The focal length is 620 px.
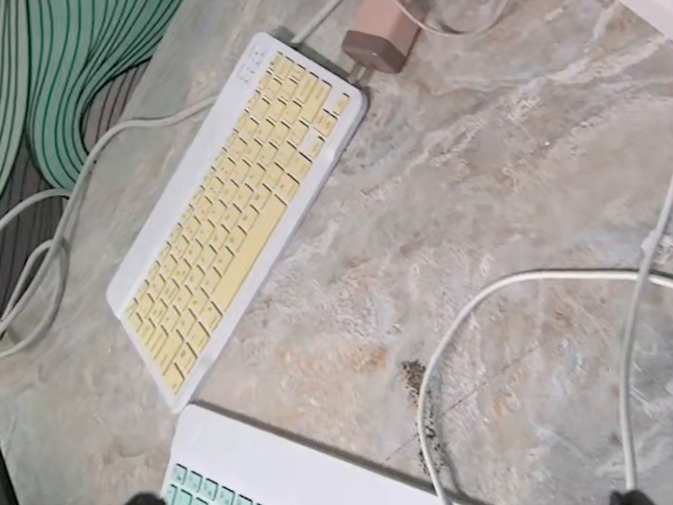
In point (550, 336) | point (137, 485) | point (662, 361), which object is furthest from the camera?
point (137, 485)

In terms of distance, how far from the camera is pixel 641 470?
0.846 ft

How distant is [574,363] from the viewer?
0.286 metres

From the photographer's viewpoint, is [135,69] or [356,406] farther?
[135,69]

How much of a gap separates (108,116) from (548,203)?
56.4cm

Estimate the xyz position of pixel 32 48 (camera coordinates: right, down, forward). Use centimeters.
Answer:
(-31.4, -20.0, 64.8)

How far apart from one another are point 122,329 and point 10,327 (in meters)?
0.208

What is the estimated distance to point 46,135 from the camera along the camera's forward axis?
2.266 feet

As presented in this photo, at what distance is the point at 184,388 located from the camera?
466 millimetres

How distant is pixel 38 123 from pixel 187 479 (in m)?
0.426

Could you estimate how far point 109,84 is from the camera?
0.704m

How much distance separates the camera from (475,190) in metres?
0.344

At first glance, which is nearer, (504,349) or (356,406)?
(504,349)

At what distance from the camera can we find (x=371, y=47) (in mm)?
405

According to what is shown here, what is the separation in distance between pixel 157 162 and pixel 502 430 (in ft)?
1.362

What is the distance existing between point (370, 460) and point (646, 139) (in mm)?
208

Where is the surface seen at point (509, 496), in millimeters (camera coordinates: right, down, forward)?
(79, 101, 293)

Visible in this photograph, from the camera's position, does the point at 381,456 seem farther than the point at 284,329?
No

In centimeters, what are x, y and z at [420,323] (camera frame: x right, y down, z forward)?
(4.8, 3.4, 34.8)

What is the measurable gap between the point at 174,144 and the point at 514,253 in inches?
14.69

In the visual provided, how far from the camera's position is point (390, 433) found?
34.4 centimetres

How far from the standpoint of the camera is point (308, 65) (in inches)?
18.40

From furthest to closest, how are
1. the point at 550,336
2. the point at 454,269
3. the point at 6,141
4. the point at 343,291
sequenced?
1. the point at 6,141
2. the point at 343,291
3. the point at 454,269
4. the point at 550,336
